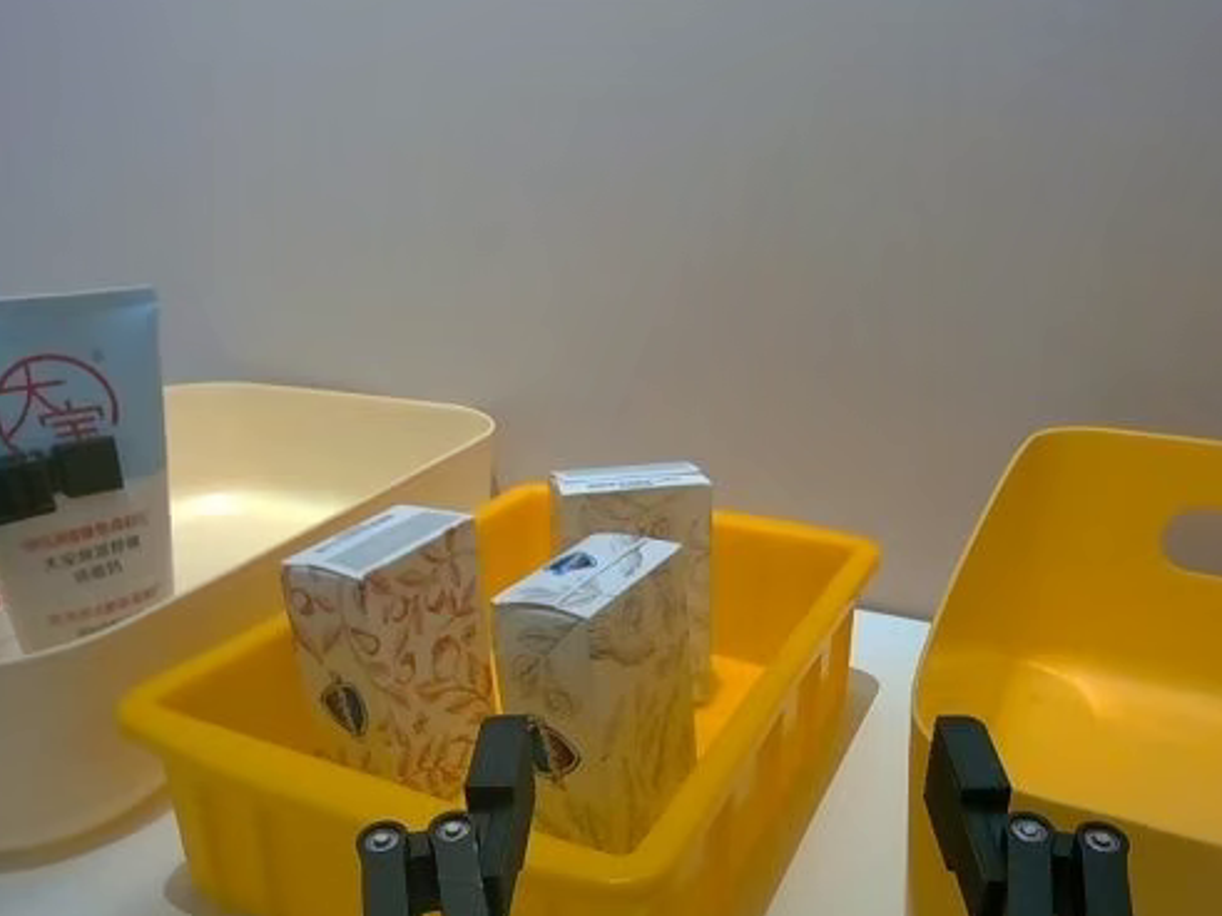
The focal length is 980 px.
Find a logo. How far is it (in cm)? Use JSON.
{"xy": [53, 399], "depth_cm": 33.5}
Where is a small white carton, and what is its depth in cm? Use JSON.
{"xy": [588, 630], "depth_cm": 27.5}
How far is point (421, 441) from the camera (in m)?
0.59
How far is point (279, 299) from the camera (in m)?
0.61
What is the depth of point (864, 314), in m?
0.47
